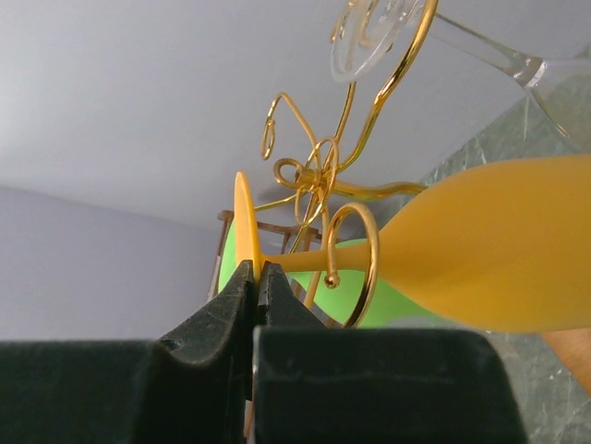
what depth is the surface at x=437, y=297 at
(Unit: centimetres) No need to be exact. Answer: ~17 cm
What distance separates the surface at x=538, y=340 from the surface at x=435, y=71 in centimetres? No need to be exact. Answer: ~33 cm
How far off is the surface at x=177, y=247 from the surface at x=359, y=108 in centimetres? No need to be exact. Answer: ~56 cm
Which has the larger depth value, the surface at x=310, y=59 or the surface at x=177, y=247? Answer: The surface at x=177, y=247
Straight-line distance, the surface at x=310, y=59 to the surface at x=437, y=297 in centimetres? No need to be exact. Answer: ~41 cm
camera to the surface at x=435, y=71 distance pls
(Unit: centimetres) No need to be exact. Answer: ~51 cm
